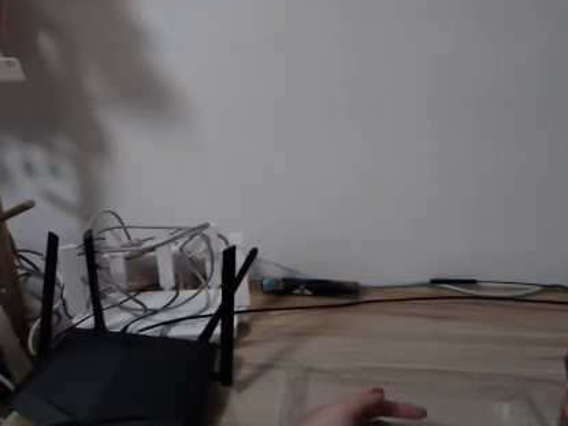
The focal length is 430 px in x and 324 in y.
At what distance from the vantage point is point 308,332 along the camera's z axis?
2.196 ft

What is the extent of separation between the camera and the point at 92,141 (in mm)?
704

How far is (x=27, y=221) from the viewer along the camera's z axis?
2.523 feet

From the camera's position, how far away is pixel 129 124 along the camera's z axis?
0.695 meters

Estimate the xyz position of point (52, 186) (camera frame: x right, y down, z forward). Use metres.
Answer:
(-0.432, -0.067, 0.748)

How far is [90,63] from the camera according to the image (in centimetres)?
63.3

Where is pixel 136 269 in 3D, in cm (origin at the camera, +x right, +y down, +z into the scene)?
(-26.7, 12.4, 76.3)

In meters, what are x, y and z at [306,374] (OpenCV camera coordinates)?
(0.019, 0.251, 0.585)

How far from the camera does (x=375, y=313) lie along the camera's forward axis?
724mm

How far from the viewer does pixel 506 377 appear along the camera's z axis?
591mm

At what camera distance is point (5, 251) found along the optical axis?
25.73 inches

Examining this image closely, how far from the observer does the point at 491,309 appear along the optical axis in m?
0.752
